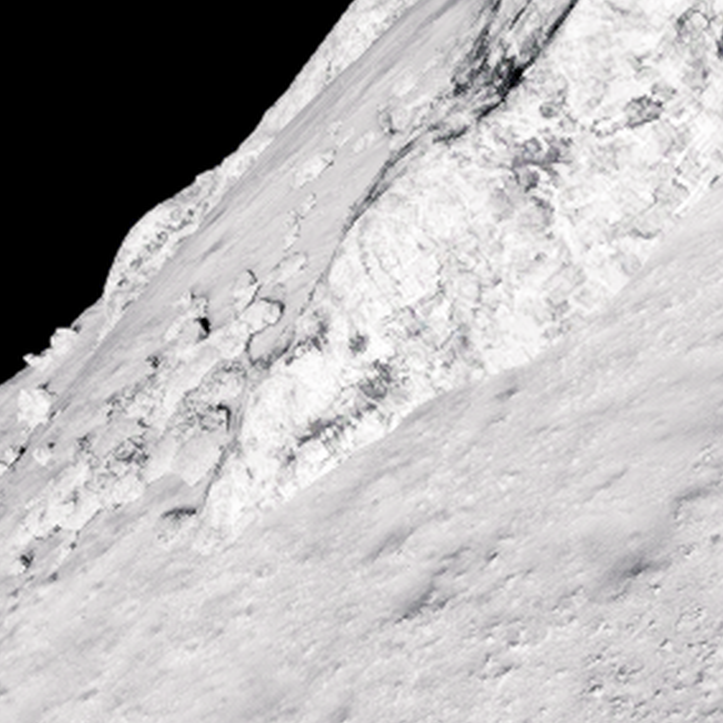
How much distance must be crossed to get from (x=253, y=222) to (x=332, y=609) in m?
12.6

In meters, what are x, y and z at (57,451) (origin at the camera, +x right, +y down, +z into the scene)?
(-7.53, 2.24, 19.30)

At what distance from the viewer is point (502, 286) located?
400 inches

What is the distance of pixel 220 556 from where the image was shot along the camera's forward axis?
11.2m

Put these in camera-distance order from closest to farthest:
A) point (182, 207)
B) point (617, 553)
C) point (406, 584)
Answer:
point (617, 553) < point (406, 584) < point (182, 207)

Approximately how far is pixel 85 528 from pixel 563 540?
10040mm

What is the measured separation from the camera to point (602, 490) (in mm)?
7880

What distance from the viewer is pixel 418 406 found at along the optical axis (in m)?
10.7

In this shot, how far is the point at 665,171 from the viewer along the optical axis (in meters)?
9.99

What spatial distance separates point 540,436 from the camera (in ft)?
29.5

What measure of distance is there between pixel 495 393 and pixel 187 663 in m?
5.17

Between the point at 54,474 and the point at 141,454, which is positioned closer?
the point at 141,454

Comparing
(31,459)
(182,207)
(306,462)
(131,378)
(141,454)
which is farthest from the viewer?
(182,207)

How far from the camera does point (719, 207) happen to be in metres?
9.84

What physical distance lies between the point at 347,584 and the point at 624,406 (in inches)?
141

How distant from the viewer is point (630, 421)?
27.3 feet

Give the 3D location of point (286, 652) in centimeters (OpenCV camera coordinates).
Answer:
(-88, 331, 901)

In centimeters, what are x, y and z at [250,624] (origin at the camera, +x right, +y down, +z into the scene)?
(-140, 327, 983)

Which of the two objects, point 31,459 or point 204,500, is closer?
point 204,500

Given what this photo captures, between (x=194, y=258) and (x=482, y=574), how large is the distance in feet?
52.0

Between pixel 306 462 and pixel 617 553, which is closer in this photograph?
pixel 617 553

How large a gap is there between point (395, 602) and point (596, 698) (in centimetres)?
262

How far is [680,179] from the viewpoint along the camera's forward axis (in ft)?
33.0
